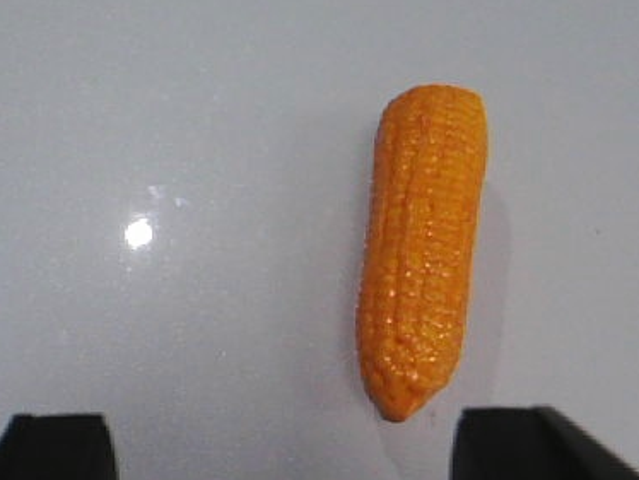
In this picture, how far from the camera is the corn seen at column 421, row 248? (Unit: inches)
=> 11.9 inches.
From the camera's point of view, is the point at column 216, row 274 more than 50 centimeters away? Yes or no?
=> No.
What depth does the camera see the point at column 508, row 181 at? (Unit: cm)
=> 36.4 centimeters.
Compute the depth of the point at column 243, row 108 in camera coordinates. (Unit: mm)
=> 385 millimeters.
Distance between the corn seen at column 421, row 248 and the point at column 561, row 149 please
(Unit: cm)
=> 10.6 centimeters.
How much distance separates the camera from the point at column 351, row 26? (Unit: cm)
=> 40.9 centimeters.
